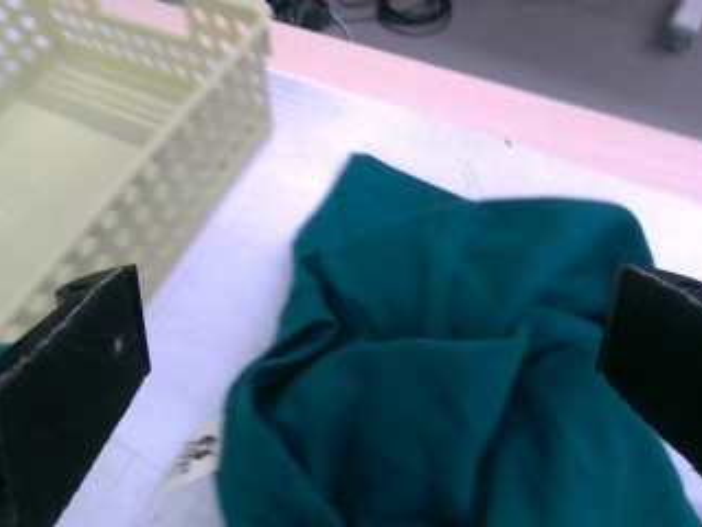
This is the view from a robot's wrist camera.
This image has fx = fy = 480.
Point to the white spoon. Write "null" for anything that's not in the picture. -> null
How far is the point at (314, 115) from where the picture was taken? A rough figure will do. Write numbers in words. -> Thirty-three centimetres.
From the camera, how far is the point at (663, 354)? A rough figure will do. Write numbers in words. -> Eight centimetres.
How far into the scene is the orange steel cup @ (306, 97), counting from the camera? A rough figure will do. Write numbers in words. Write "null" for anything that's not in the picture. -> null
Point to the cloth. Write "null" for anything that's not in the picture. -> (470, 363)
